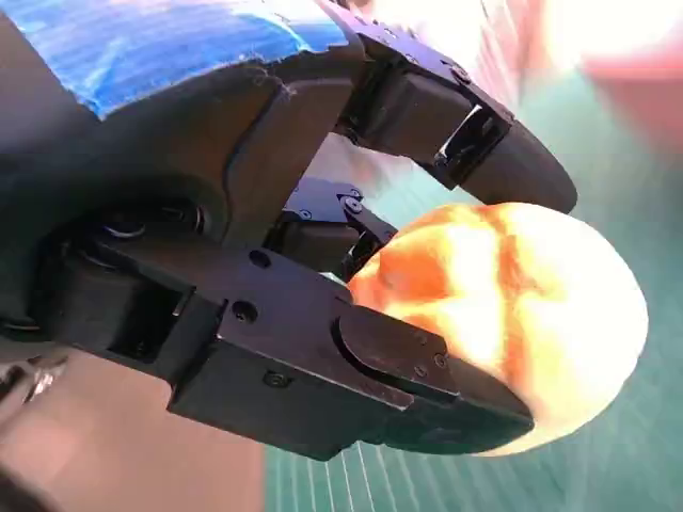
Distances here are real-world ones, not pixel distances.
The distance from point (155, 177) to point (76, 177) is 0.01 metres.
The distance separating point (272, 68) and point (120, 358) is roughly 0.05 metres.
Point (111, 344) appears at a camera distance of 0.06 metres.
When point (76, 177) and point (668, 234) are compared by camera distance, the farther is point (668, 234).
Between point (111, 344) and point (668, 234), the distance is 0.24 metres.
